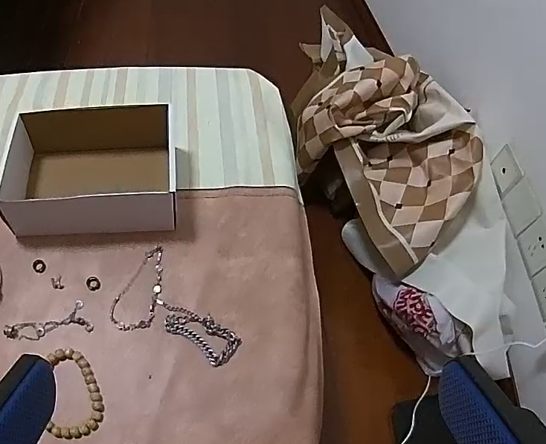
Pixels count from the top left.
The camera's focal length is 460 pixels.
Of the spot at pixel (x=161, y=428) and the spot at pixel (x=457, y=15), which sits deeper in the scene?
spot at pixel (x=457, y=15)
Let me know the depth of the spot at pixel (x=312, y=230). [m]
1.025
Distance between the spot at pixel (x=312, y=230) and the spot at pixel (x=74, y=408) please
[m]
0.731
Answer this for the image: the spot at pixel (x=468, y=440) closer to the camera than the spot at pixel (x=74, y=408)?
yep
